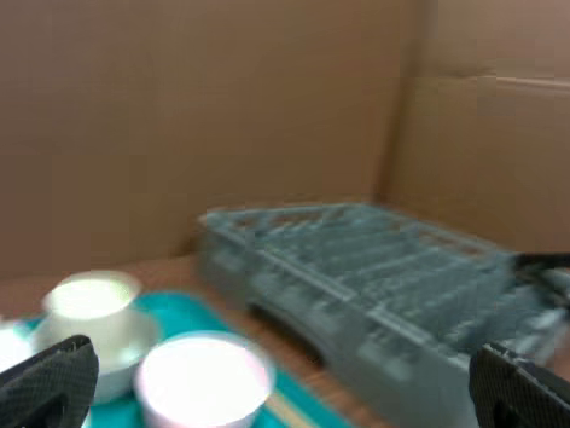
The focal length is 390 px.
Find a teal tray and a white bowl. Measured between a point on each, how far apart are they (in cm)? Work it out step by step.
Teal tray: at (182, 314), depth ≈ 53.2 cm
White bowl: at (204, 381), depth ≈ 39.7 cm
Offset across the image ≈ 6.7 cm
Depth offset = 53.2 − 39.7 = 13.5 cm
Distance = √(offset across the image² + depth offset²) = √(6.7² + 13.5²) = 15.1 cm
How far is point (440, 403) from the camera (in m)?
0.375
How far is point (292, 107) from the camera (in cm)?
80.1
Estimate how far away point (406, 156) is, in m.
1.085
